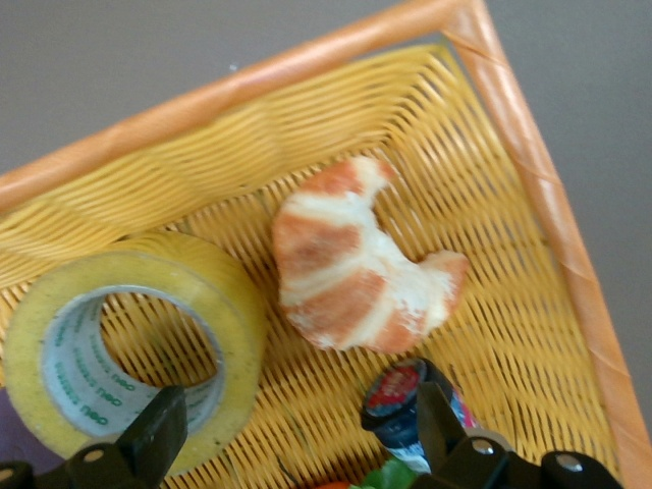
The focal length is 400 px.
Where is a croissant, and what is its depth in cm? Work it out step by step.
Position in the image: (351, 290)
Endpoints: (296, 190), (419, 340)
Size in pixels = sqrt((419 - 296)^2 + (340 - 190)^2) = 194 px
Actual size ≈ 9.2 cm
Distance from the camera = focal length * actual size / size in pixels = 400 * 9.2 / 194 = 19.0 cm
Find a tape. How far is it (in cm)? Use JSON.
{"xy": [73, 396], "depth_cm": 19.0}
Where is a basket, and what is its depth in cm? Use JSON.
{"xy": [205, 165], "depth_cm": 17.4}
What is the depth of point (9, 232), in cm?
16.3
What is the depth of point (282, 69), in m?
0.146
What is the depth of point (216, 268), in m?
0.193
